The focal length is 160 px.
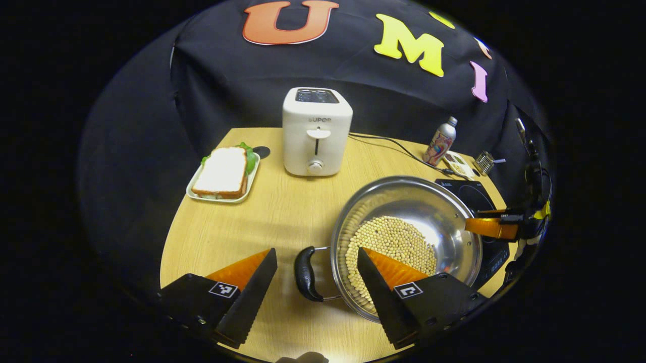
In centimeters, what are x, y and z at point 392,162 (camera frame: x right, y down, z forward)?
(19.5, -6.9, 41.1)

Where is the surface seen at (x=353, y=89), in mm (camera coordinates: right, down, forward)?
(105, -358, 446)

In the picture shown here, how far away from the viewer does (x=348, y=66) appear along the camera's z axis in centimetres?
37.4

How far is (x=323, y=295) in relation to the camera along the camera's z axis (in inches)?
6.85

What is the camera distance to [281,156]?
1.200 ft

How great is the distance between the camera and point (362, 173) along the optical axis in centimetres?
36.1

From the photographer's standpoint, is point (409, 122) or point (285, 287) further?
point (409, 122)

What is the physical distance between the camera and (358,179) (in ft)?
1.134

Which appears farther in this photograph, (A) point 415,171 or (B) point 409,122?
(B) point 409,122

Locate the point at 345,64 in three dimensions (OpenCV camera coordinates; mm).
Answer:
(75, -426, 369)

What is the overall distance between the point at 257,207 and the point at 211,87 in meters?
0.484

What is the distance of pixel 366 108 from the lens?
0.501 metres

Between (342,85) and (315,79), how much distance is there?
9.3 cm

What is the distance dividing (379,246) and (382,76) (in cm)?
56.7

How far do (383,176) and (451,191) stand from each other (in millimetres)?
178

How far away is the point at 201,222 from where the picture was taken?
221mm

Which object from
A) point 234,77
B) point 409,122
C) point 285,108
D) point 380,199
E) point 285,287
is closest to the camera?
point 285,287

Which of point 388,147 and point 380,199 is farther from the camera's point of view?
point 388,147

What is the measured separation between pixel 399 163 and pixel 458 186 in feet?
0.599

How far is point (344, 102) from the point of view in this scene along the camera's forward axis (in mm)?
272

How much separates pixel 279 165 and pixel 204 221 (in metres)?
0.204

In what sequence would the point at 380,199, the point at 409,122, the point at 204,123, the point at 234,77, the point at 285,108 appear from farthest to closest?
1. the point at 409,122
2. the point at 204,123
3. the point at 234,77
4. the point at 380,199
5. the point at 285,108

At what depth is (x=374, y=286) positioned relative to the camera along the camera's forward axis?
90mm
